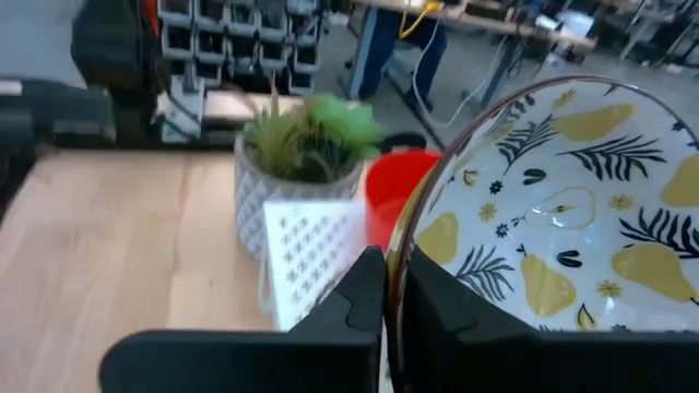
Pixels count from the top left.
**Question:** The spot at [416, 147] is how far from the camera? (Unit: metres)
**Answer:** Approximately 0.619 metres.

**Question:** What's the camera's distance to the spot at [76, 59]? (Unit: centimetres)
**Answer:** The depth is 39.6 centimetres.

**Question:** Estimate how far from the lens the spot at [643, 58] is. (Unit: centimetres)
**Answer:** 493.2 centimetres.

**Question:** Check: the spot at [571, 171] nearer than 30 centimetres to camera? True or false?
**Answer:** True

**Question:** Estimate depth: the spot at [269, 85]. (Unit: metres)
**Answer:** I'd say 2.131 metres.

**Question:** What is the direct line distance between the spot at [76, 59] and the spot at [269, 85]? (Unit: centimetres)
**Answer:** Straight line: 182.3 centimetres.

